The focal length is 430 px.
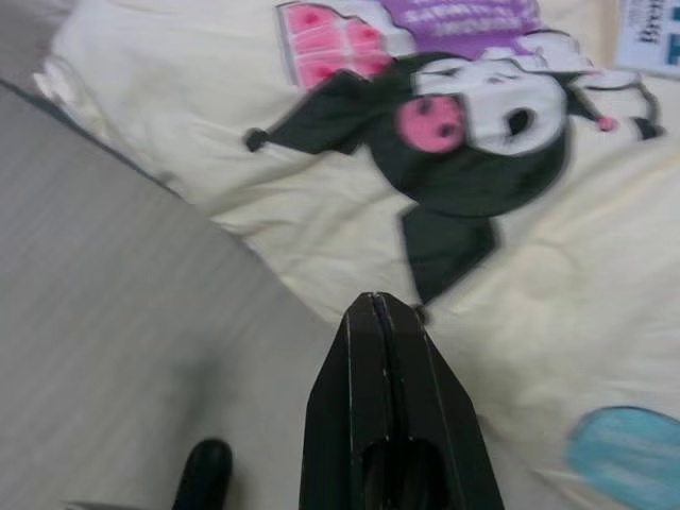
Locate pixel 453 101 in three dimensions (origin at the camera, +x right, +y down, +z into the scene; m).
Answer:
(0.069, -0.097, 0.277)

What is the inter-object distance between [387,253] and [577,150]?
13.3 cm

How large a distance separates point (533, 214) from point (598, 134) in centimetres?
6.1

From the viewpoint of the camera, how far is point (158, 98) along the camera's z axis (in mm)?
329

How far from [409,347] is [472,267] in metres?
0.214

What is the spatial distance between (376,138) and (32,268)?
2.812 ft

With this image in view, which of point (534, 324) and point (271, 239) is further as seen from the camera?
point (271, 239)

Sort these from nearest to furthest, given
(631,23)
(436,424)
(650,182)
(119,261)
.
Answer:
(436,424), (650,182), (631,23), (119,261)

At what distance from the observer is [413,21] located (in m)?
0.297

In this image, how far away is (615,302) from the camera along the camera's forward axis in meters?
0.258

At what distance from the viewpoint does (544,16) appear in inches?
11.86

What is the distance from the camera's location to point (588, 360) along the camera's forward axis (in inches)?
10.52

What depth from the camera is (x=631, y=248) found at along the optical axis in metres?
0.252

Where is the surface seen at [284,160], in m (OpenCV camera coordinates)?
(-0.044, -0.066, 0.310)

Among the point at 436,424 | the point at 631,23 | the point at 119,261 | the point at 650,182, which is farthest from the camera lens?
the point at 119,261

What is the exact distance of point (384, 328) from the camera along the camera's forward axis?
87 mm

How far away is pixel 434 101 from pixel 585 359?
0.616 ft

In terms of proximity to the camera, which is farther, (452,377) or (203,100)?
(203,100)

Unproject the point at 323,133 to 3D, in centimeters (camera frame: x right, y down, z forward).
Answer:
(-1.5, -8.3, 29.8)

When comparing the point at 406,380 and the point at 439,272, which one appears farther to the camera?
the point at 439,272

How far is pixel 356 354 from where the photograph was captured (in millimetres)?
80

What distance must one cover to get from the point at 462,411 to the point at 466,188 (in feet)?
0.728

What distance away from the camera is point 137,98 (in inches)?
13.17
